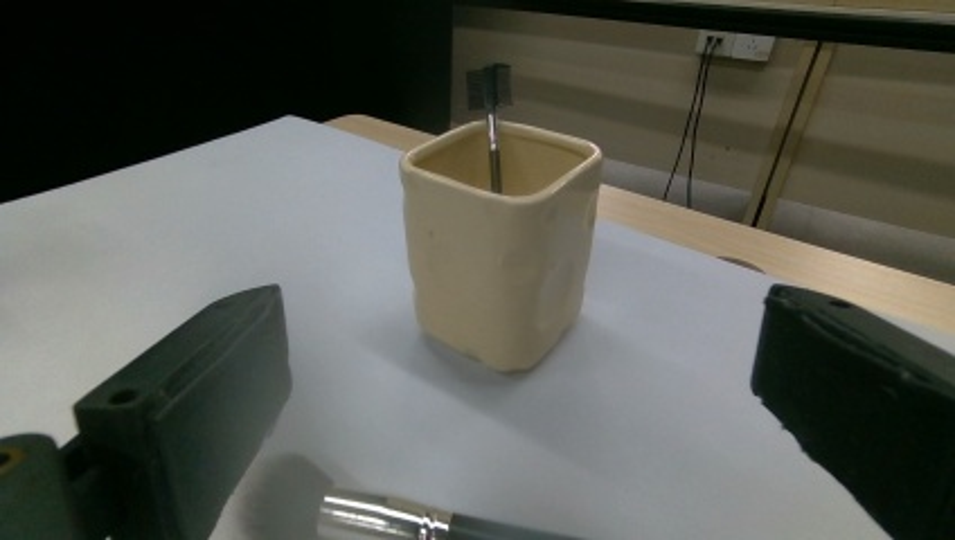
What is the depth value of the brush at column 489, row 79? Roughly 0.269 metres
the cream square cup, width Roughly 0.092 metres
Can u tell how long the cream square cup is Roughly 0.137 metres
